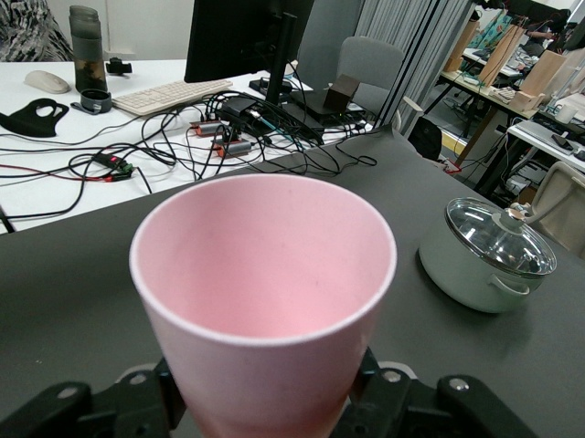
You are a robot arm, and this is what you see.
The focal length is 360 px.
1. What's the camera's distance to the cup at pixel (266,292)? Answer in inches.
6 in.
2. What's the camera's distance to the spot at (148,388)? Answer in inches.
4 in.
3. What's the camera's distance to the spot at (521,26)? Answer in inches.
87 in.
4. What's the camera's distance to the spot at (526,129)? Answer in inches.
78 in.
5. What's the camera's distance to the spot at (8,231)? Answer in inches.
23 in.
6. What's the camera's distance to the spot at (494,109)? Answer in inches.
97 in.
